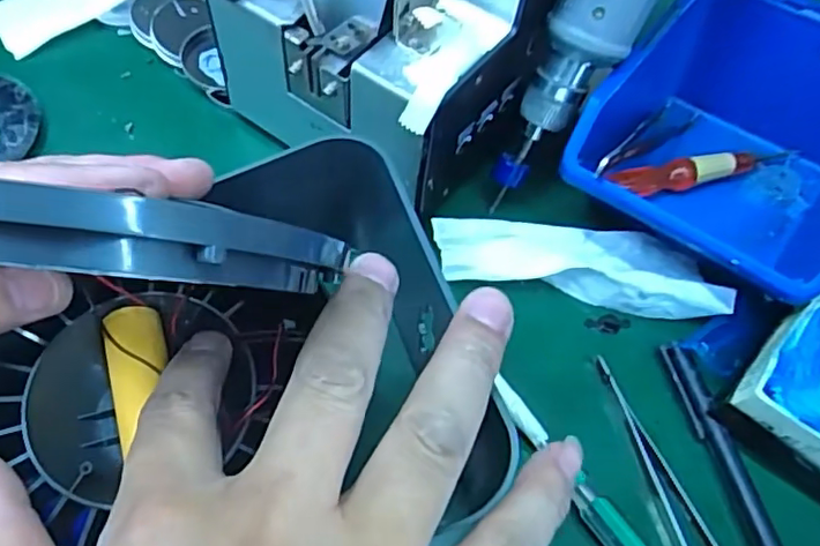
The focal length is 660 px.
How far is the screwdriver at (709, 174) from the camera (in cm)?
31.0
